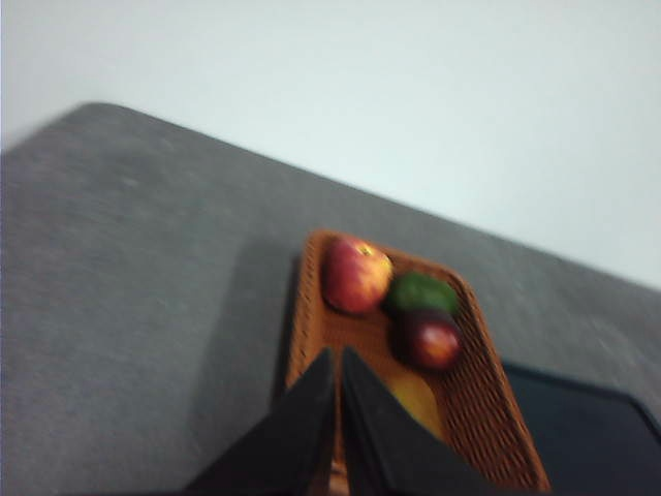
Vertical direction in the photo, the red-yellow apple to the yellowish fruit: down.
Considering only the image's vertical axis, the way the green fruit at column 420, row 292 lies from the yellowish fruit is up.
In the camera's frame, moving the dark red fruit at column 432, row 340 to where the yellowish fruit at column 413, row 396 is takes 0.028 metres left, 0.029 metres down and 0.069 metres back.
